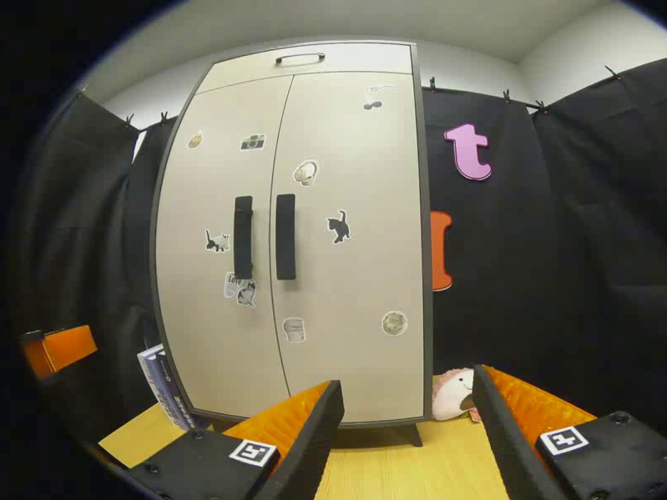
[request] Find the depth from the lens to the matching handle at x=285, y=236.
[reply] 42 centimeters.
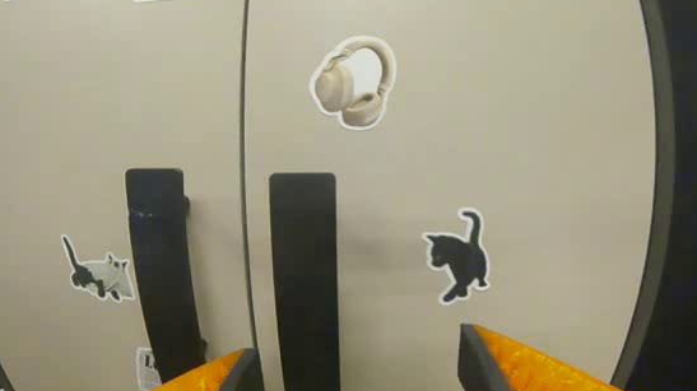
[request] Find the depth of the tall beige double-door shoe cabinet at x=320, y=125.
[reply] 22 centimeters.
